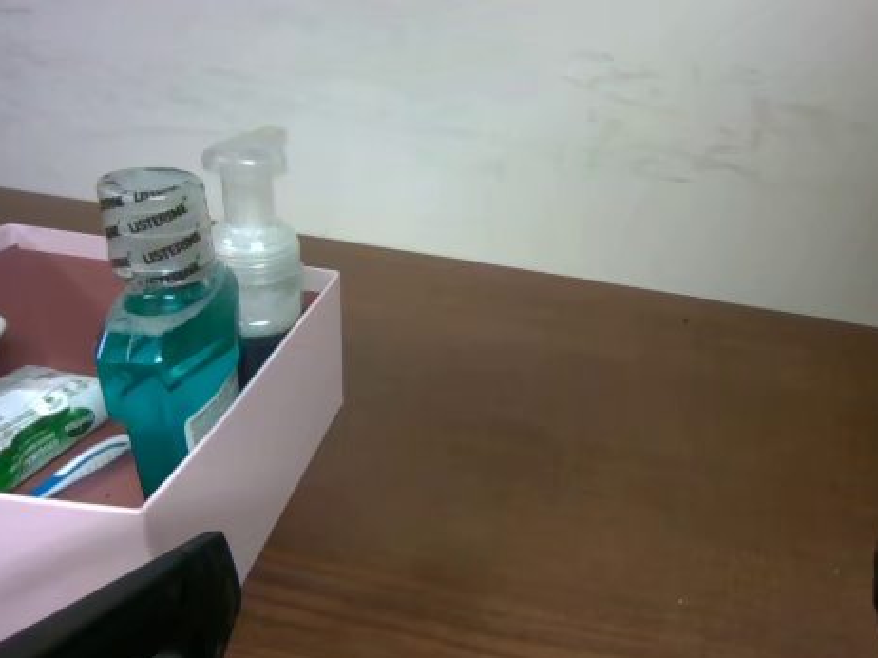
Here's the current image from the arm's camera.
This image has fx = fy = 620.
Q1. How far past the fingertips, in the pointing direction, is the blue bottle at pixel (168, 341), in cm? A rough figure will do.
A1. 12 cm

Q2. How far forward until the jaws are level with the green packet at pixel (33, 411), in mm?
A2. 191 mm

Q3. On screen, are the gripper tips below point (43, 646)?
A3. no

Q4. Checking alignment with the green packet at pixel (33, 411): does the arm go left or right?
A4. left

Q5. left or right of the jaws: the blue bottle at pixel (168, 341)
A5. left

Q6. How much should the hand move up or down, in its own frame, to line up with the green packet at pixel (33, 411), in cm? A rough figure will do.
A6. down by 9 cm

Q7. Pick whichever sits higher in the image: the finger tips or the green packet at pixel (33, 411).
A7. the green packet at pixel (33, 411)

